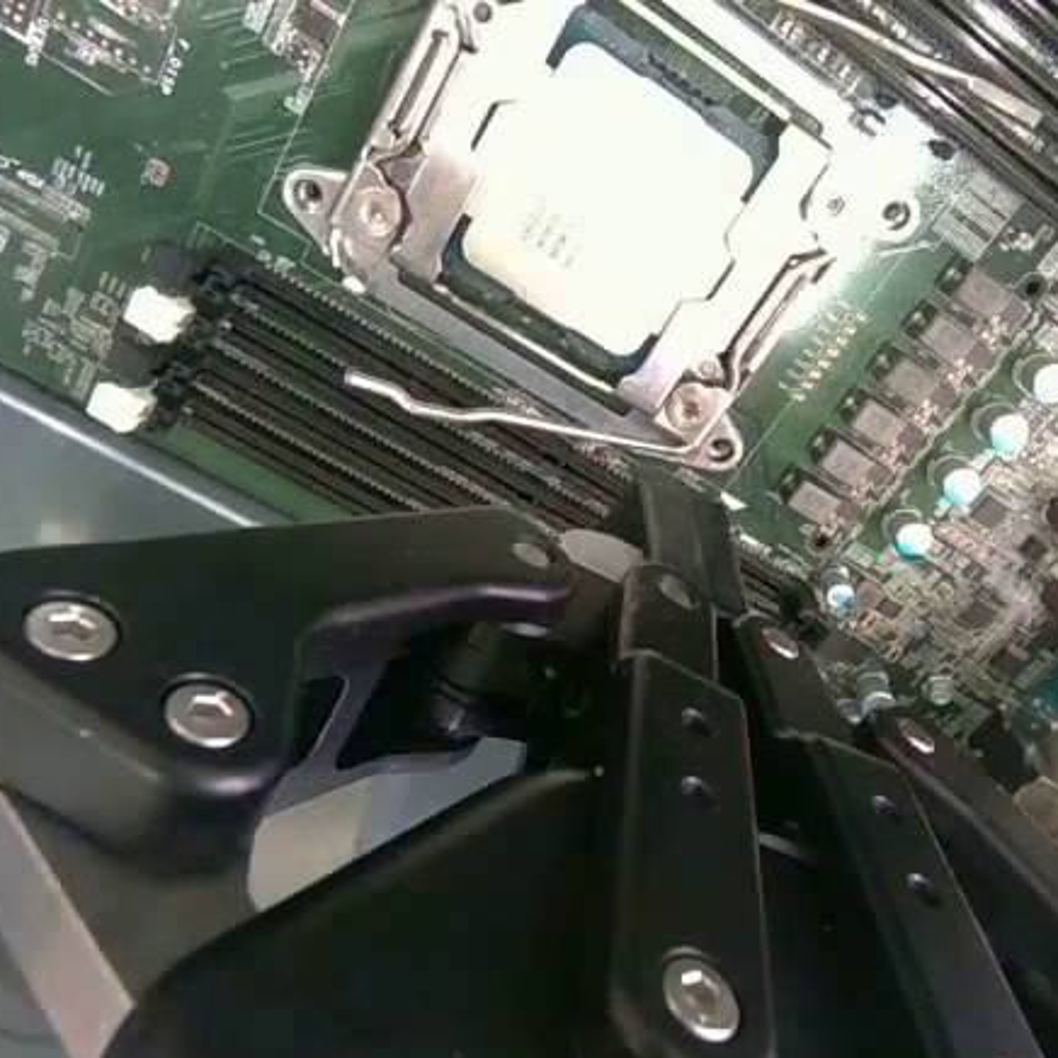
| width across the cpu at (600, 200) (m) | 0.048 |
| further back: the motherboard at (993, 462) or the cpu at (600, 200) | motherboard |
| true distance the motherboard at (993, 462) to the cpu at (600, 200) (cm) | 10.2 |
